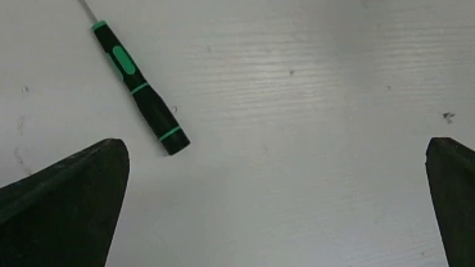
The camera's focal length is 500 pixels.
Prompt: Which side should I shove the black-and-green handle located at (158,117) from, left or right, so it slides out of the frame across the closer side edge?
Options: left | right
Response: right

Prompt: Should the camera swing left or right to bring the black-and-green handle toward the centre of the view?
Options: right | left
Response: left

